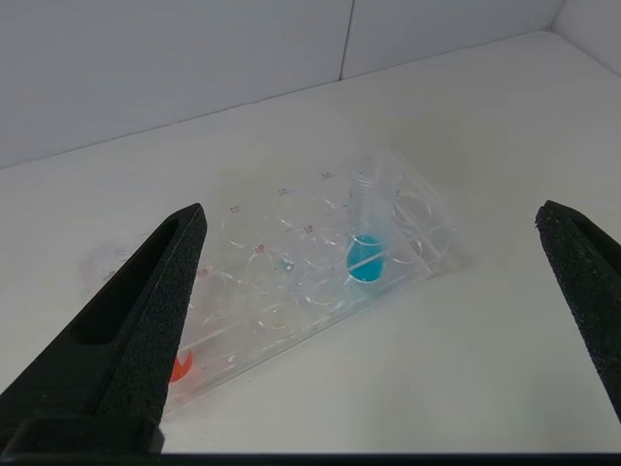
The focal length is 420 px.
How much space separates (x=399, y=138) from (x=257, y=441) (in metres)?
0.33

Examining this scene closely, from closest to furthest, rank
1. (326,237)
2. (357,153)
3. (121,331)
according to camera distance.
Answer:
(121,331), (326,237), (357,153)

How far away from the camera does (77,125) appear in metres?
0.38

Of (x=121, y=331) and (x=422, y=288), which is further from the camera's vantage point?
(x=422, y=288)

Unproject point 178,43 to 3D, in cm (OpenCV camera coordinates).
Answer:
(-11.3, -16.3, 36.4)

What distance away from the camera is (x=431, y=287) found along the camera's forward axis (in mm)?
355

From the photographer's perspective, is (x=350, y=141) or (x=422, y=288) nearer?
(x=422, y=288)

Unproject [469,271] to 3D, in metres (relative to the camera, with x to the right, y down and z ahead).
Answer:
(0.143, 0.035, 0.367)

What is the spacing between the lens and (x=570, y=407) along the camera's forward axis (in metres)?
0.30

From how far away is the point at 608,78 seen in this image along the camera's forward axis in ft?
1.92

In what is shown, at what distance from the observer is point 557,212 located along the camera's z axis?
0.10 m

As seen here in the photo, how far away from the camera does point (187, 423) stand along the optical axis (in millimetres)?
278

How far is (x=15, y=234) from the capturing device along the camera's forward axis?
1.127ft

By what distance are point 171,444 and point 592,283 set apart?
0.27 metres

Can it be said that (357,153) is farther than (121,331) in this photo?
Yes

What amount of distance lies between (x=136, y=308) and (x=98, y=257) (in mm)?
291

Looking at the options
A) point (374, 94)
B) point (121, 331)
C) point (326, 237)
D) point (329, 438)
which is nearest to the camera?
point (121, 331)

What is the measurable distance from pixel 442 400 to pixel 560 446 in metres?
0.09

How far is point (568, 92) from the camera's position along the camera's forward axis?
1.810 feet

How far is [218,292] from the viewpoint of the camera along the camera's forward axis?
1.082ft

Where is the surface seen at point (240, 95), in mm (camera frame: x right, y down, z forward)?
(-72, -145, 443)

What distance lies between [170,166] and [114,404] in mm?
356

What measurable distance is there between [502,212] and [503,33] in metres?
0.35
